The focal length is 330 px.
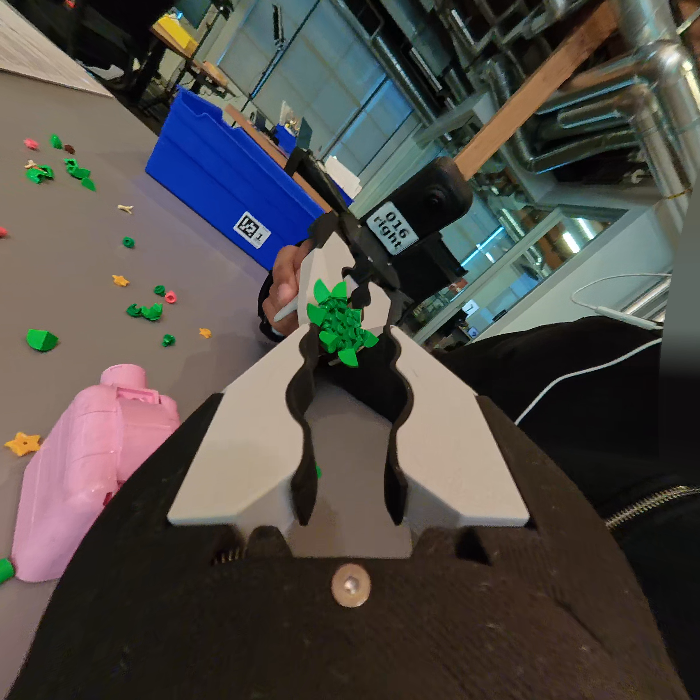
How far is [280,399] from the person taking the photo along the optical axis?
0.301ft

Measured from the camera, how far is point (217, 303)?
316 mm

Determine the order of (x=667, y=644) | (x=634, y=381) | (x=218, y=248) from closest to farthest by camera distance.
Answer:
(x=667, y=644)
(x=634, y=381)
(x=218, y=248)

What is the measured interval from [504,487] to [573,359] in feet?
1.007

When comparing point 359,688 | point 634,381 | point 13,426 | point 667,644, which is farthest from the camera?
point 634,381

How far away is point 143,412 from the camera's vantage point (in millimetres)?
117

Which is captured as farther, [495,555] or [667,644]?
[667,644]

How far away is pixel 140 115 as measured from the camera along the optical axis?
294.8cm

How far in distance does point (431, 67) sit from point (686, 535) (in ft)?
18.748

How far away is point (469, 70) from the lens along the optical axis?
380.0cm

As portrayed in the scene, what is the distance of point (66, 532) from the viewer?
9.5 centimetres

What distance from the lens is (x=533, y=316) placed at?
2.967m

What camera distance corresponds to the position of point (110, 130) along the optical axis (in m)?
0.427

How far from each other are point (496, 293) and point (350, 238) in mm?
4491

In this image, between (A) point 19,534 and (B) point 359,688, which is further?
(A) point 19,534

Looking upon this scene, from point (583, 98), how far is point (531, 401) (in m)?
3.125

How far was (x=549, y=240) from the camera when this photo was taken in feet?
13.255

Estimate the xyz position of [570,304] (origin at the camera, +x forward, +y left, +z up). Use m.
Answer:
(2.903, -1.957, 0.398)

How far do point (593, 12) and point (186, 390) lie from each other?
350.1 centimetres

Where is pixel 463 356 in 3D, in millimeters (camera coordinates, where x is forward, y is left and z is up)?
(421, -146, -10)

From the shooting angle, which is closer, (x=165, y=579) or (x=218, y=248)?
(x=165, y=579)

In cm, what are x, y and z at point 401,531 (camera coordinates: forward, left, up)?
(26.9, -4.3, -15.1)

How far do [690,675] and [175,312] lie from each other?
36.5 centimetres
